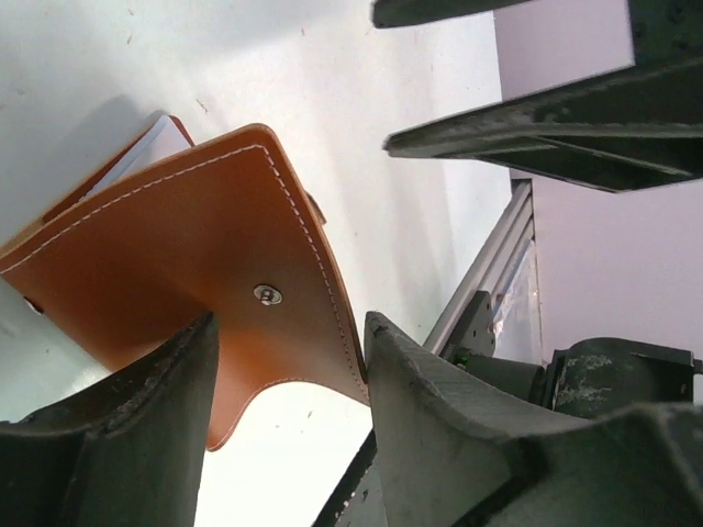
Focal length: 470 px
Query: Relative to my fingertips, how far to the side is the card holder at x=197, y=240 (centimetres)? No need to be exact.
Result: Left: 2 cm.
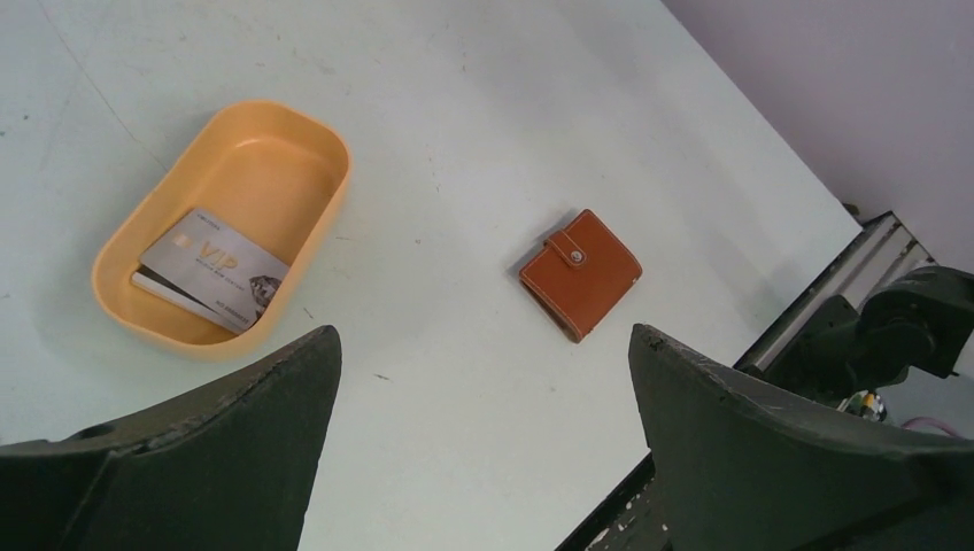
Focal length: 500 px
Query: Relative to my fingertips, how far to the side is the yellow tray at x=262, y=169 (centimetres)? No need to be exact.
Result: Left: 18 cm.
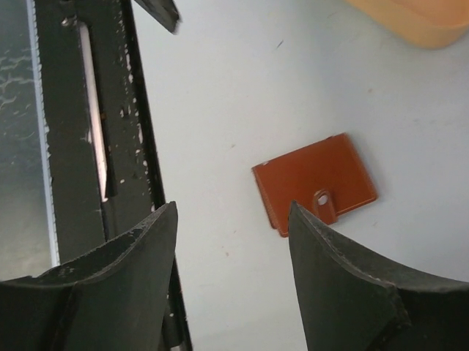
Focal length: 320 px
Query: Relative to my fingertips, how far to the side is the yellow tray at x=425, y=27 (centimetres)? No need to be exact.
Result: Right: 19 cm.
